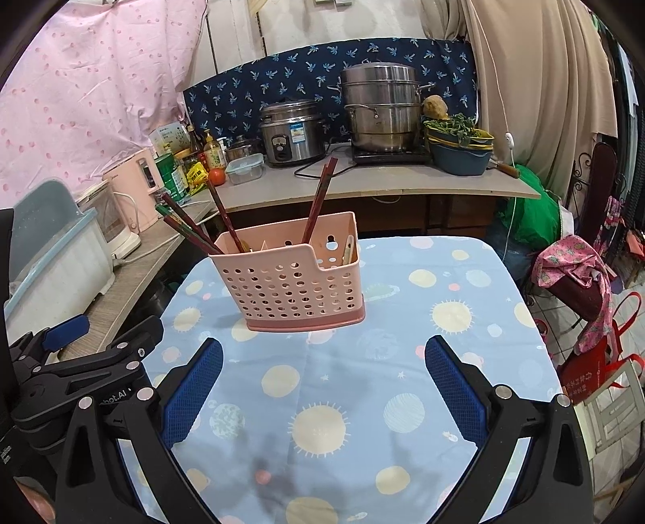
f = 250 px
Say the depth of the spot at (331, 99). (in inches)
approx. 37.4in

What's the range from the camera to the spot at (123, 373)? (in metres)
approx. 0.075m

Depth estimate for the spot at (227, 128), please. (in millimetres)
approx. 1079mm

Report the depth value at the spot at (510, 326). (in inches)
approx. 11.3in

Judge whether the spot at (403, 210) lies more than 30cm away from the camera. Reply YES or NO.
YES

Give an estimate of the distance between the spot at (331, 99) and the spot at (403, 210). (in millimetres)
approx. 653mm

